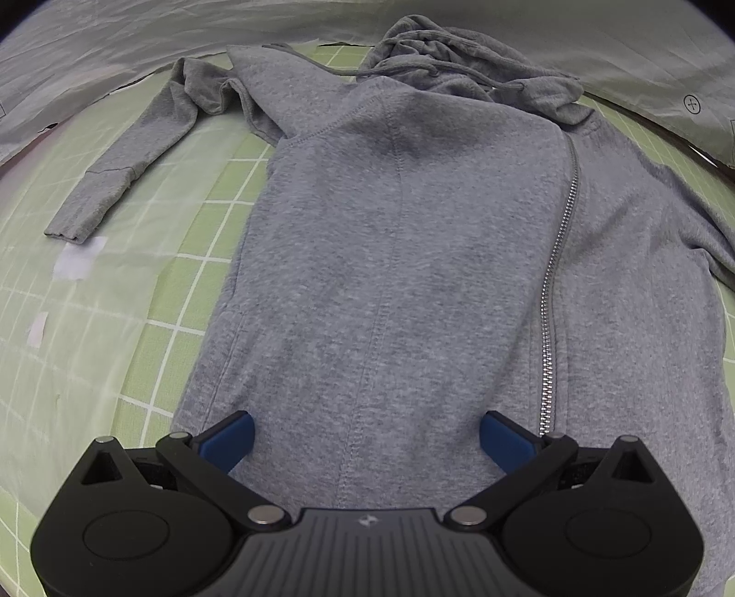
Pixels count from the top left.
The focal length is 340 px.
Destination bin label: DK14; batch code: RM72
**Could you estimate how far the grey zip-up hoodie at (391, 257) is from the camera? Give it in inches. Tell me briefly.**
Around 6.6 inches.

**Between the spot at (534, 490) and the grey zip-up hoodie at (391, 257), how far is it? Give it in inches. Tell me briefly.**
Straight line: 5.0 inches.

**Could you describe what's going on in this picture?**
A grey hooded top with a metal zip is spread out on a green surface marked with white grid lines. Pale grey sheeting runs along the back, and a black gripper with two blue-padded fingers reaches in from the bottom edge.

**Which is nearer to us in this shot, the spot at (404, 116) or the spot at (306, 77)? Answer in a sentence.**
That would be the spot at (404, 116).

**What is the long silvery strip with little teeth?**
A metal zip

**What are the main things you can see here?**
Grey hoodie, green gridded surface, pale sheeting, black gripper

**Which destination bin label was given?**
The destination bin label is DK14.

